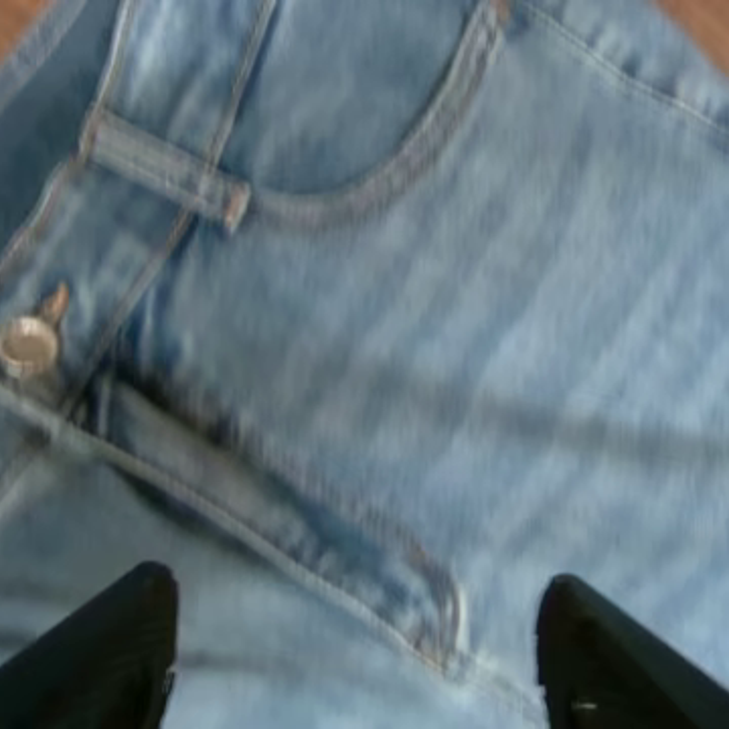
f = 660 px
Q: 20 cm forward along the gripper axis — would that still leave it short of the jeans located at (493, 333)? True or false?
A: False
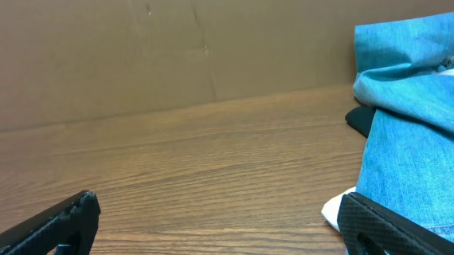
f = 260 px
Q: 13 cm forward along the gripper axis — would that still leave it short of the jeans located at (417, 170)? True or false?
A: True
